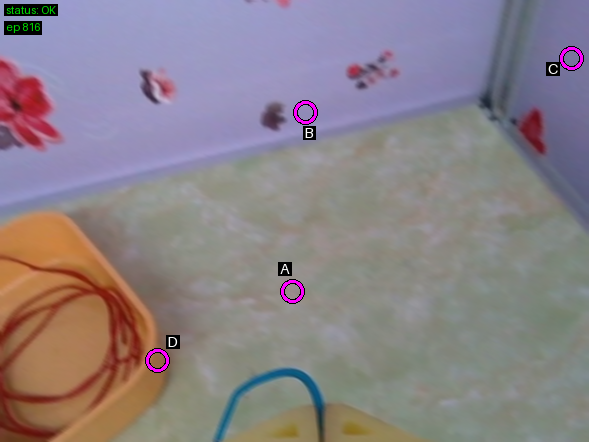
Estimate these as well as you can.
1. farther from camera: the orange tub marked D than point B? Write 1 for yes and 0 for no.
0
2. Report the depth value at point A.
About 17.8 inches.
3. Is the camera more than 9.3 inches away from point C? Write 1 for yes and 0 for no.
1
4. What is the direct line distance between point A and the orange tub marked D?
About 5.6 inches.
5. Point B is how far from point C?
About 12.5 inches.
